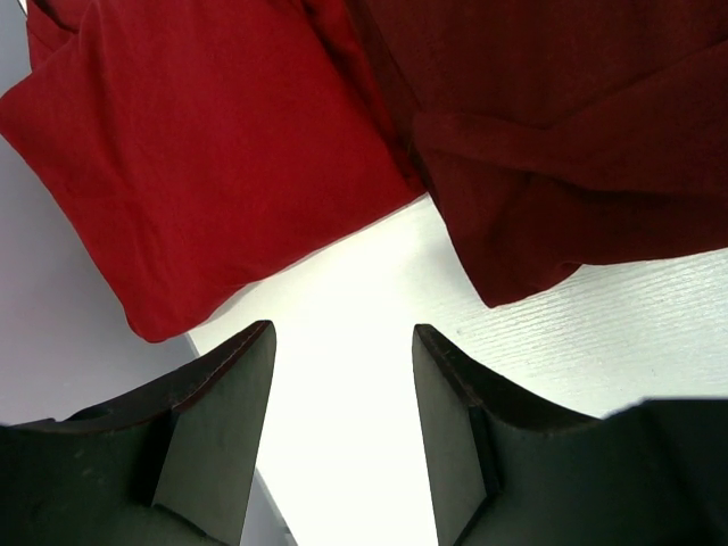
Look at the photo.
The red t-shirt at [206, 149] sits 25.0cm from the camera.
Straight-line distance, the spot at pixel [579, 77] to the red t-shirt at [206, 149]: 19.2cm.
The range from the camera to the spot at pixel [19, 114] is 29.9cm.
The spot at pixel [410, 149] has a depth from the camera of 22.6cm.
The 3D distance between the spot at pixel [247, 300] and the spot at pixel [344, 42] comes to 18.7cm.
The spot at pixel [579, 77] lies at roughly 19.1cm from the camera.
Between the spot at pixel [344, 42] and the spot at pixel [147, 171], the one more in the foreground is the spot at pixel [344, 42].
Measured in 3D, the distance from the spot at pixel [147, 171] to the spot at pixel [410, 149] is 18.1cm.
